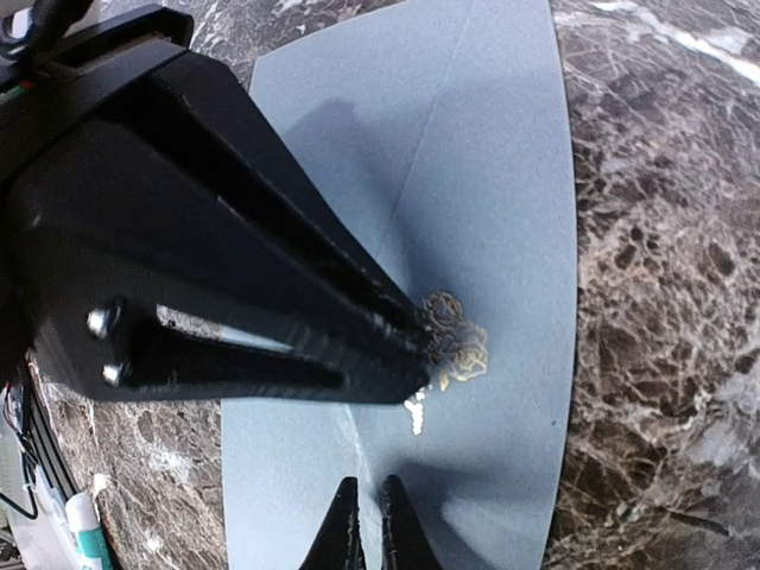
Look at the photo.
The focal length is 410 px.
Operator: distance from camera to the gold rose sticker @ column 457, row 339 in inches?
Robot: 4 inches
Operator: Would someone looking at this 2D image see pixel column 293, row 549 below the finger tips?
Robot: yes
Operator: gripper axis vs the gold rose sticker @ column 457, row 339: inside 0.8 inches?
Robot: no
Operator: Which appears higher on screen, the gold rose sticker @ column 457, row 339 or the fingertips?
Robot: the gold rose sticker @ column 457, row 339
